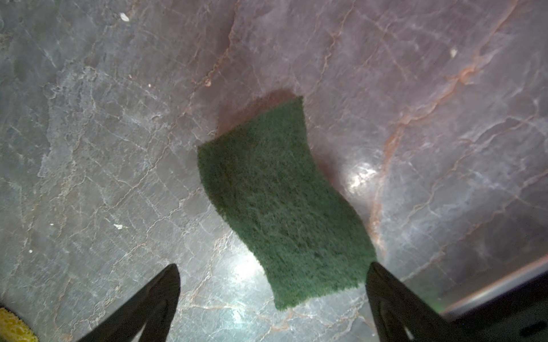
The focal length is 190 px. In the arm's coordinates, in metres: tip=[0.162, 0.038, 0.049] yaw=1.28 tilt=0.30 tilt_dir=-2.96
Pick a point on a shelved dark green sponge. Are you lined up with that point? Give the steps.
Shelved dark green sponge: at (295, 222)
Going straight down, the gripper lands at: (276, 250)
Offset right in the picture ≈ 0.011 m
Offset up in the picture ≈ 0.017 m
Picture right, in the arm's axes = (cos(yaw), sin(yaw)) = (cos(1.28), sin(1.28)) = (0.287, 0.958)
Picture up, in the arm's axes = (-sin(yaw), cos(yaw)) = (-0.958, 0.287)
Move = offset right * picture right + offset up * picture up = 0.011 * (0.287, 0.958) + 0.017 * (-0.958, 0.287) = (-0.013, 0.015) m
New position = tip + move = (0.162, 0.038) + (-0.013, 0.015) = (0.149, 0.053) m
Length of the move = sqrt((-0.013)^2 + 0.015^2) = 0.01985 m
Lined up (within 0.02 m)? 0.01985 < 0.02, so yes
